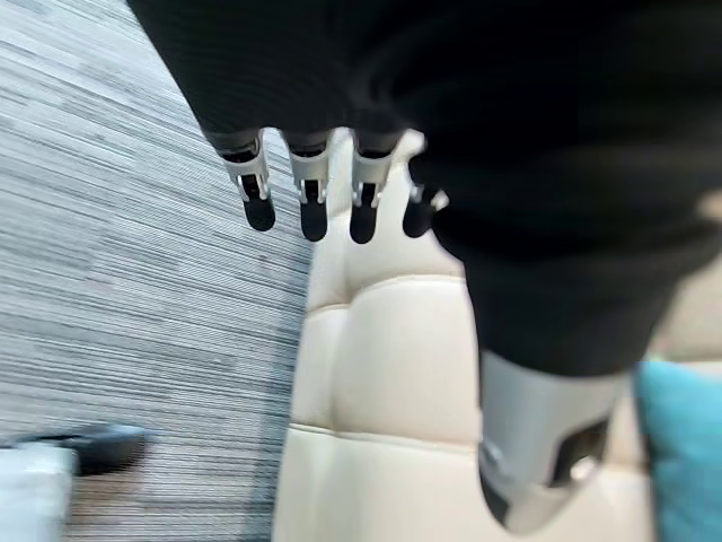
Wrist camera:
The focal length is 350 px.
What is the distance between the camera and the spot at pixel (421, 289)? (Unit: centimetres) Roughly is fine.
41 centimetres
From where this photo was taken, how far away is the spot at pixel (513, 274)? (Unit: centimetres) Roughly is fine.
6 centimetres
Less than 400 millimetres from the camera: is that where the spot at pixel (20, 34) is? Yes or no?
no
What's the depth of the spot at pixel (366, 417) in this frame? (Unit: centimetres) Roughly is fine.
42 centimetres
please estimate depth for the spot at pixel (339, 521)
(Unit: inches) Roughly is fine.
16 inches
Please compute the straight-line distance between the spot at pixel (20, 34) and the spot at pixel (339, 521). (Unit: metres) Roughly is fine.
0.97 metres
